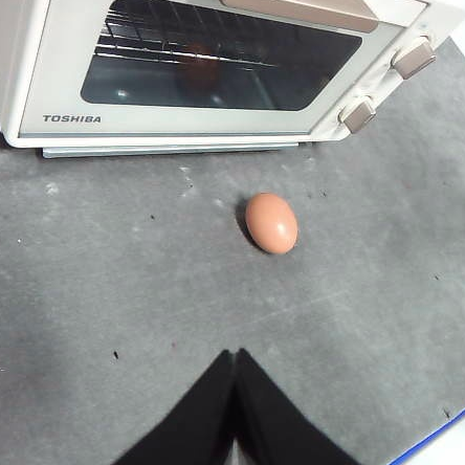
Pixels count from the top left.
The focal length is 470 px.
the egg located at (270, 216) distance from fingertips: 30.6 centimeters
